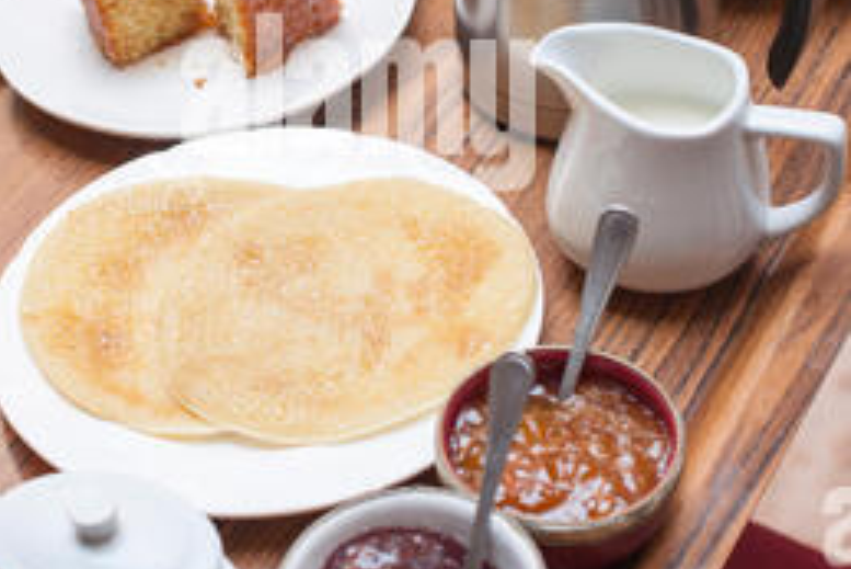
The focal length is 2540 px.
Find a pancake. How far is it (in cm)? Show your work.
Pixel: (336, 307)
Edge pixels: (159, 350), (533, 261)
Size in the image = sqrt((533 - 159)^2 + (350 - 261)^2) = 384 px
True size ≈ 17.2 cm
Depth = focal length * true size / size in the image = 2540 * 17.2 / 384 = 113.8 cm
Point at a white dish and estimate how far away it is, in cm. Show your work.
Pixel: (228, 458)
Edge pixels: (57, 465), (458, 169)
Size in the image = sqrt((458 - 57)^2 + (465 - 169)^2) = 498 px
True size ≈ 21.3 cm
Depth = focal length * true size / size in the image = 2540 * 21.3 / 498 = 108.6 cm
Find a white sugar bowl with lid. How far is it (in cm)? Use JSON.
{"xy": [110, 560], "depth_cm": 101.0}
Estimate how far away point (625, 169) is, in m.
1.103
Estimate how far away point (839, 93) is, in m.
1.262
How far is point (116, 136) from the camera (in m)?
1.264
